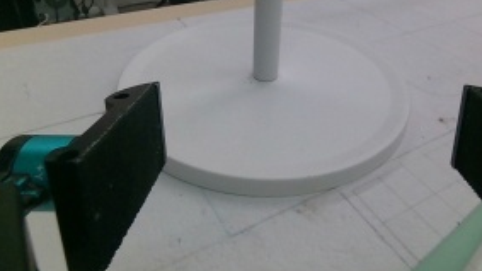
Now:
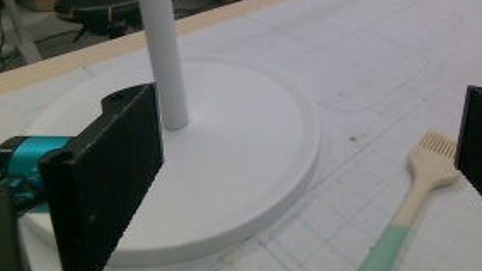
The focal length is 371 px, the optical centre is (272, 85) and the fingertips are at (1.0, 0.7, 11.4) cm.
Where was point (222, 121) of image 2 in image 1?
[309, 81]
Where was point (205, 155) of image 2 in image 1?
[292, 108]
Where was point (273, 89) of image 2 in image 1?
[361, 61]
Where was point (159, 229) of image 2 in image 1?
[246, 162]
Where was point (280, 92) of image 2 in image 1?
[368, 65]
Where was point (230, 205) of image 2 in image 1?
[316, 155]
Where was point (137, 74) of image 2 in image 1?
[227, 29]
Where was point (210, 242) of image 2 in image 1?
[294, 184]
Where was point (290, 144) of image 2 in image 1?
[377, 112]
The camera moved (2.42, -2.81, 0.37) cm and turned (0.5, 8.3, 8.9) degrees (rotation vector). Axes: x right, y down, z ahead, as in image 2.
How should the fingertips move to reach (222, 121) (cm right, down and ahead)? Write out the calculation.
Match in image 1: (309, 81)
Lens distortion: small
Corrected for the turn = (309, 81) rotated by (-0.5, -8.3, -8.9) degrees = (255, 83)
Parallax in y = 83 - 121 = -38 px
Pixels from centre = 83 - 85 = -2 px
Depth = (focal length * move down - pixels from centre * move ahead) / parallax = (371 * (-2.81) - (-2) * 0.37) / (-38) = (-1042.51 - (-0.74)) / (-38) = -1041.77 / (-38) = 27.4 cm
Right of the camera = (x - centre x) * depth / focal length = (222 - 272) * 27.4 / 371 = -3.7 cm
Down from the camera = (y - centre y) * depth / focal length = (121 - 85) * 27.4 / 371 = 2.7 cm
From the fingertips = (right, down, depth) - fingertips = (-3.7, 2.7, 27.4) - (1.0, 0.7, 11.4) = (-4.7, 2.0, 16.0) cm
Would the fingertips close on that exact spot? no
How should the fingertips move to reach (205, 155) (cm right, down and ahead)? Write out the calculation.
Match in image 1: (292, 108)
Lens distortion: small
Corrected for the turn = (292, 108) rotated by (-0.5, -8.3, -8.9) degrees = (242, 112)
Parallax in y = 112 - 155 = -43 px
Pixels from centre = 112 - 85 = 27 px
Depth = (focal length * move down - pixels from centre * move ahead) / parallax = (371 * (-2.81) - 27 * 0.37) / (-43) = (-1042.51 - 9.99) / (-43) = -1052.5 / (-43) = 24.5 cm
Right of the camera = (x - centre x) * depth / focal length = (205 - 272) * 24.5 / 371 = -4.4 cm
Down from the camera = (y - centre y) * depth / focal length = (155 - 85) * 24.5 / 371 = 4.6 cm
From the fingertips = (right, down, depth) - fingertips = (-4.4, 4.6, 24.5) - (1.0, 0.7, 11.4) = (-5.4, 3.9, 13.1) cm
Would the fingertips close on that exact spot? no
